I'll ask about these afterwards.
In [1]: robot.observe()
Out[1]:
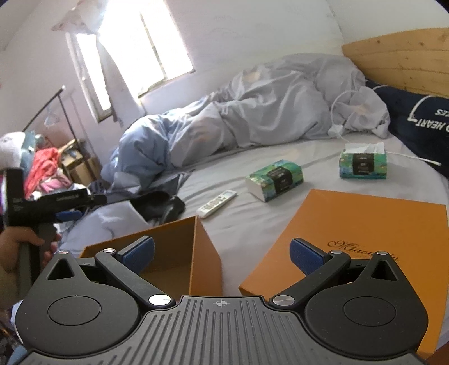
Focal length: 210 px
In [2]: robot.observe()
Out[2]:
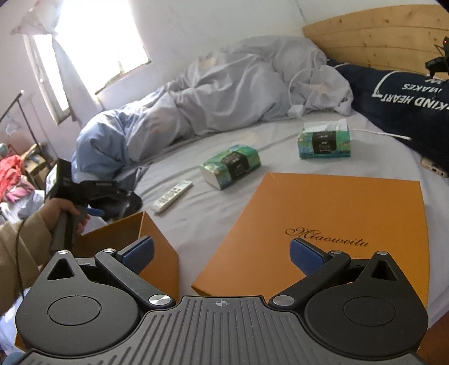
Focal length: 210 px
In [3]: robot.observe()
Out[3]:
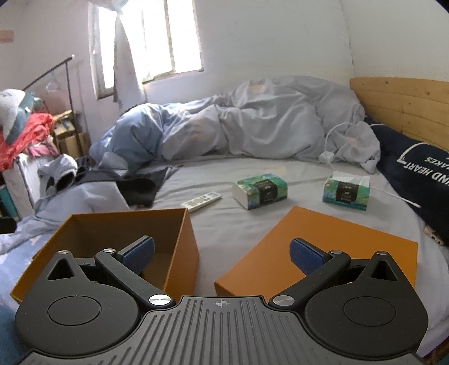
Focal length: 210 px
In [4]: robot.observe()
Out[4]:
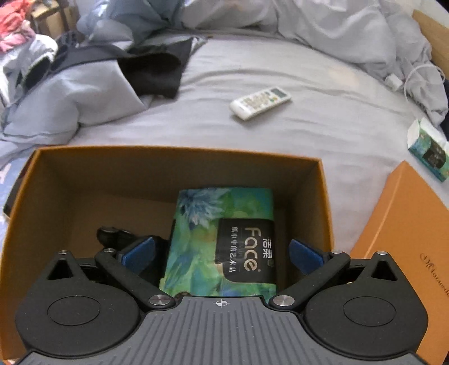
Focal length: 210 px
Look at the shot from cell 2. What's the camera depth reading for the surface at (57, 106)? 1177 mm.
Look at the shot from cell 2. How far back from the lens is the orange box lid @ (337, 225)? 239 mm.
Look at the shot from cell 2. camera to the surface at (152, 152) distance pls 889 mm.
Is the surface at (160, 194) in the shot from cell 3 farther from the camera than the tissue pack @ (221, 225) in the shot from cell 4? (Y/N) Y.
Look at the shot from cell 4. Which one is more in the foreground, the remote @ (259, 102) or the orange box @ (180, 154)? The orange box.
